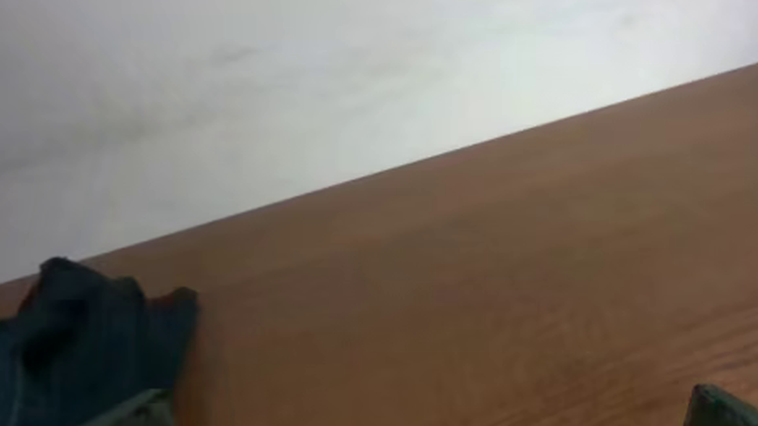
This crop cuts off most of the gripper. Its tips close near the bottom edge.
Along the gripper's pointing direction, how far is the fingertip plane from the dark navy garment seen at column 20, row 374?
Approximately 138 mm.

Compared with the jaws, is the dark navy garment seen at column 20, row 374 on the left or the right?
Left.

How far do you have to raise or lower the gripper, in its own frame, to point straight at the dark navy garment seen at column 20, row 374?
Down: 115 mm.

